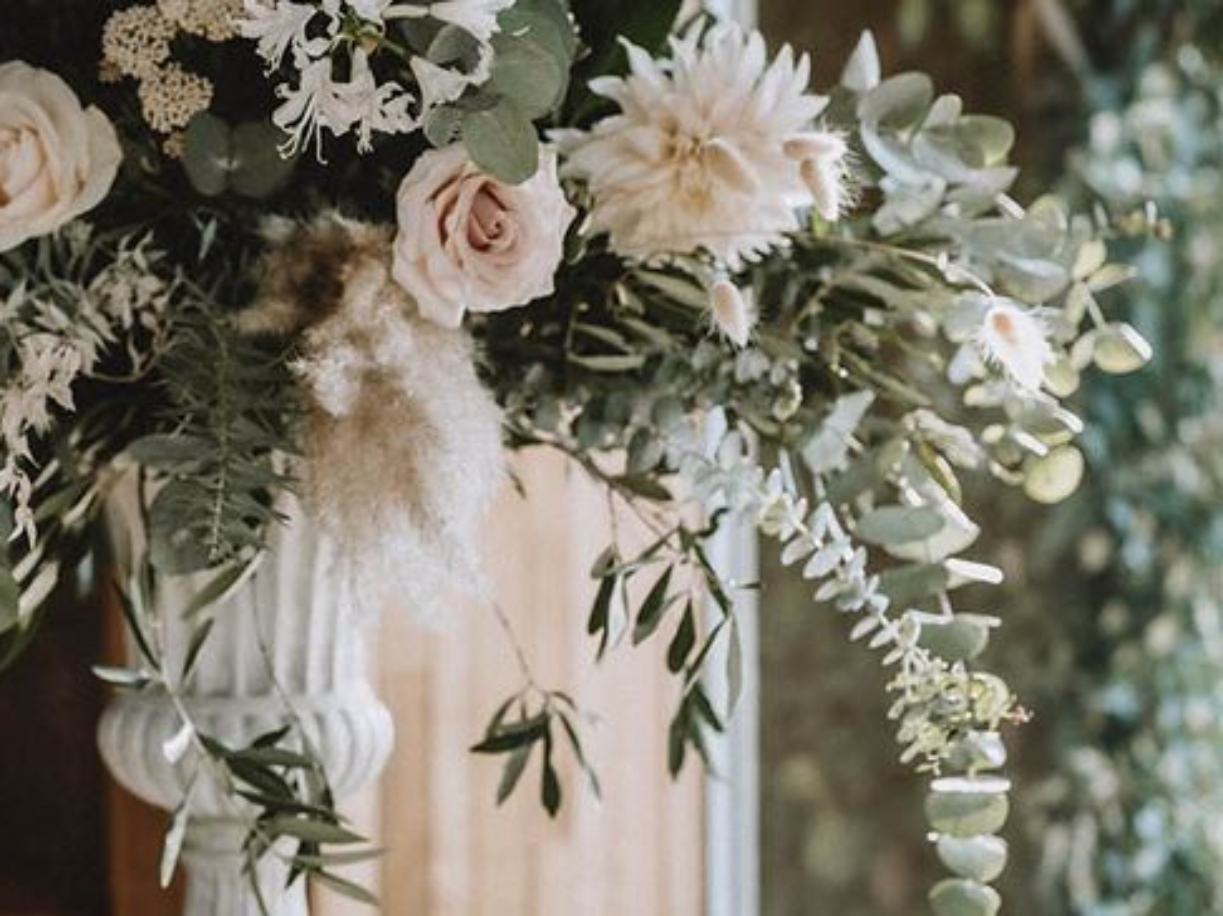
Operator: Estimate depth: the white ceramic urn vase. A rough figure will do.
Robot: Somewhere near 1.7 metres.
